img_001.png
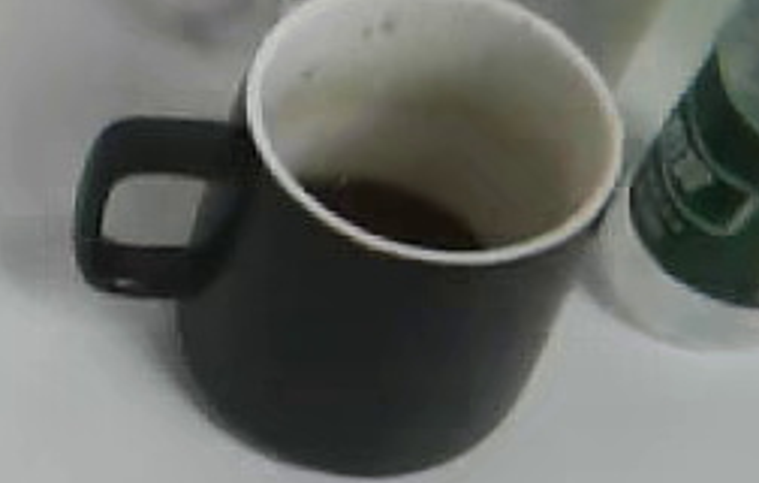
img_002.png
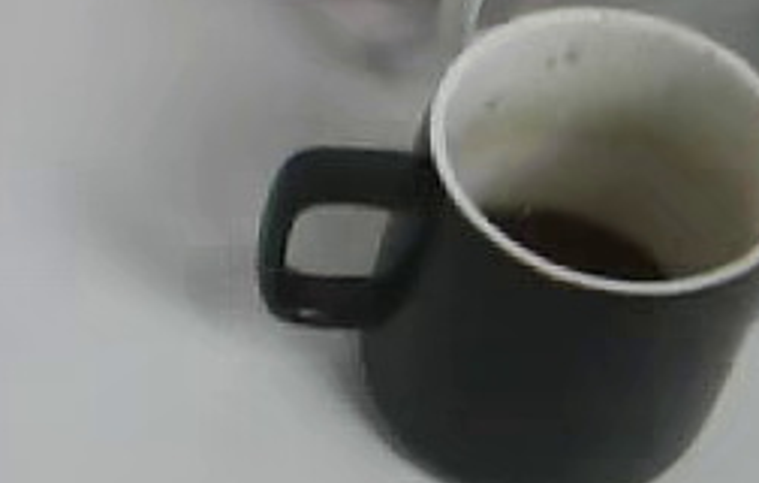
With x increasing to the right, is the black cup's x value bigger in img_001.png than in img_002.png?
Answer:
no
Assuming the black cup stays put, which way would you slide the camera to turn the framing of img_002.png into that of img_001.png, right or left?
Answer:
right
